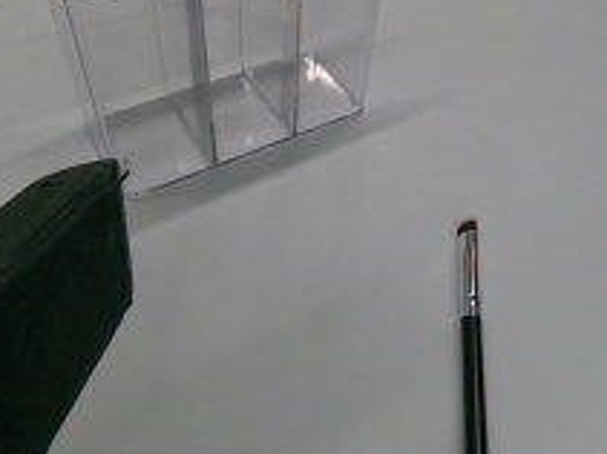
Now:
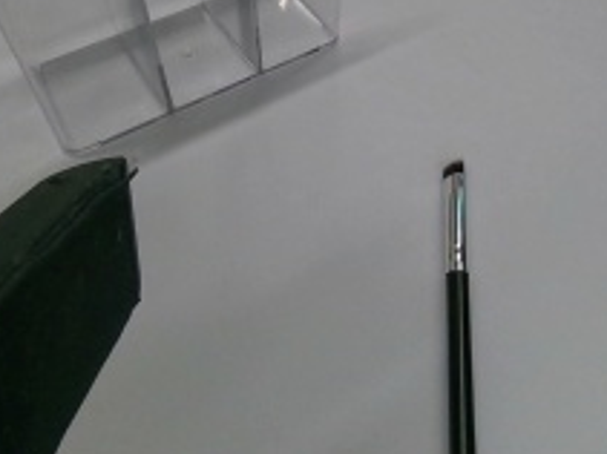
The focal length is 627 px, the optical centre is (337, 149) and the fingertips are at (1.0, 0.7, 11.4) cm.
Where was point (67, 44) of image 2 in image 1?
[124, 101]
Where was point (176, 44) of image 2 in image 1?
[220, 106]
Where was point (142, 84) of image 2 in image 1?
[189, 140]
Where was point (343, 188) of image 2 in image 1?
[367, 239]
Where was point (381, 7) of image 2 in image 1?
[400, 83]
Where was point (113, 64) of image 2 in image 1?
[163, 121]
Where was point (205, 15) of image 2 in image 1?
[245, 83]
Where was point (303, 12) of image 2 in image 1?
[331, 84]
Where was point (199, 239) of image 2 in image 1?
[235, 280]
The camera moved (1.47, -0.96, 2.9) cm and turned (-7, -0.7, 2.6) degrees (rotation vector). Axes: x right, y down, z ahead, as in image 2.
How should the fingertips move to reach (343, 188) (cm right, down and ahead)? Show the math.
Match in image 1: (367, 239)
Lens distortion: small
With the camera's turn undone = (367, 239) rotated by (7, 0.7, -2.6) degrees = (377, 160)
Disparity in x = 377 − 343 = 34 px
Pixels from centre = 377 − 337 = 40 px
Depth = (focal length × move right − pixels from centre × move ahead) ÷ disparity = (627 × 1.47 − 40 × 2.9) ÷ 34 = (921.69 − 116) ÷ 34 = 805.69 ÷ 34 = 23.7 cm
Right of the camera = (x − centre x) × depth ÷ focal length = (343 − 337) × 23.7 ÷ 627 = 0.2 cm
Down from the camera = (y − centre y) × depth ÷ focal length = (188 − 149) × 23.7 ÷ 627 = 1.5 cm
Offset = (right, down, depth) − fingertips = (0.2, 1.5, 23.7) − (1.0, 0.7, 11.4) = (-0.8, 0.8, 12.3) cm
Between the fingers? no
